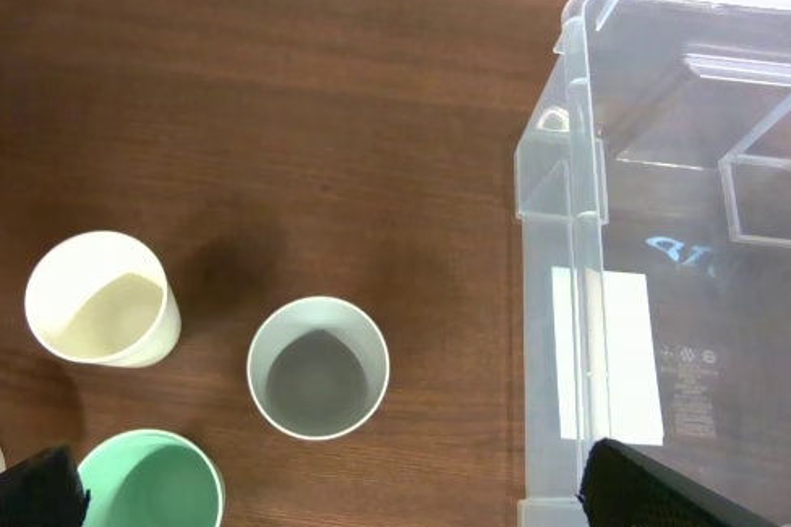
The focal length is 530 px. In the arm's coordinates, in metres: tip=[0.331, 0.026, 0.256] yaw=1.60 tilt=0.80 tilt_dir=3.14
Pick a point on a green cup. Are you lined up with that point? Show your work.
Green cup: at (151, 477)
Spot straight below the gripper: (323, 471)
Error right in the image: about -0.109 m
Error up in the image: about -0.005 m
Image right, in the arm's axes = (cos(yaw), sin(yaw)) = (cos(1.60), sin(1.60)) = (-0.029, 1.000)
Image up, in the arm's axes = (-sin(yaw), cos(yaw)) = (-1.000, -0.029)
Move = error right * image right + error up * image up = -0.109 * (-0.029, 1.000) + (-0.005) * (-1.000, -0.029) = (0.008, -0.109) m
Goal = tip + move = (0.331, 0.026) + (0.008, -0.109) = (0.339, -0.083) m
Distance to move = sqrt(0.008^2 + (-0.109)^2) = 0.109 m
Lined up (within 0.02 m)? 0.109 >= 0.02, so no
